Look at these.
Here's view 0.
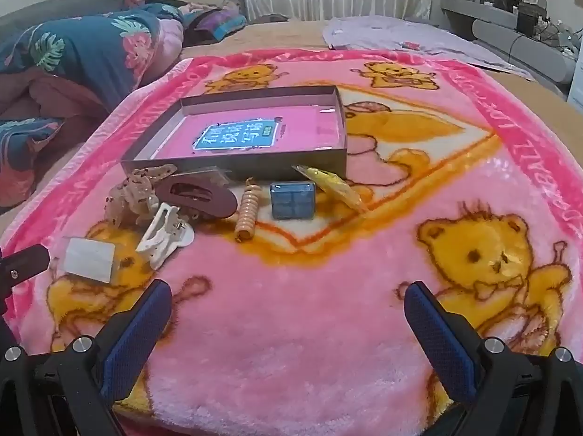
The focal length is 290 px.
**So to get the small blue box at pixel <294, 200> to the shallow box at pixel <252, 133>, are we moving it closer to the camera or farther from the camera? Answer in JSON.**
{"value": "farther"}

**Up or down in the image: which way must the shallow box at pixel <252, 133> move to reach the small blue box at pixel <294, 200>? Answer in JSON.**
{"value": "down"}

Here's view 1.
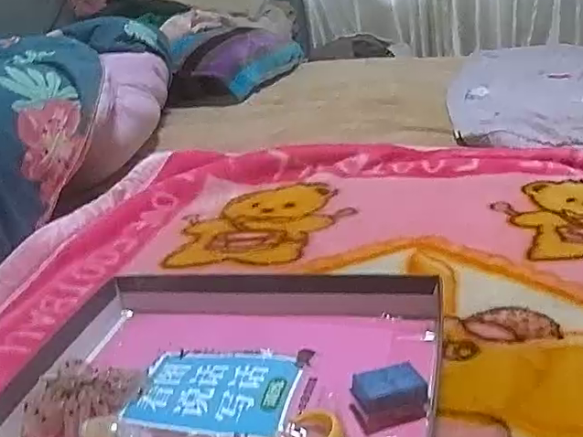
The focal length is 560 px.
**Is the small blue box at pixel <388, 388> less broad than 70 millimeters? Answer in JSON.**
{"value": true}

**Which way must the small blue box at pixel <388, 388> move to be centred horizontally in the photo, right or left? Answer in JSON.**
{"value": "left"}

